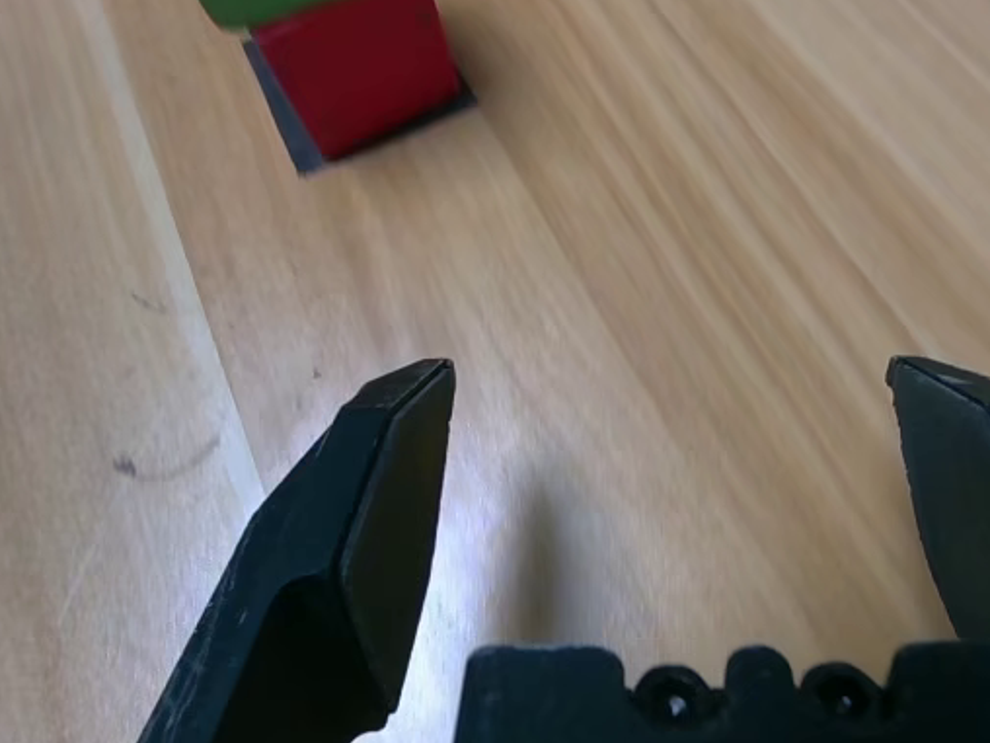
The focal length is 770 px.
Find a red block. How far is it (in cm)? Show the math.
Position in the image: (361, 63)
Edge pixels: (285, 90), (436, 4)
Span in the image = √((436 - 285)² + (90 - 4)²) = 174 px
True span ≈ 3.9 cm
Distance = focal length · true span / span in the image = 770 · 3.9 / 174 = 17.3 cm
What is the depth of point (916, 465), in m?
0.112
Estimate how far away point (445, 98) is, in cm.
19.6
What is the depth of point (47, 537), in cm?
15.3
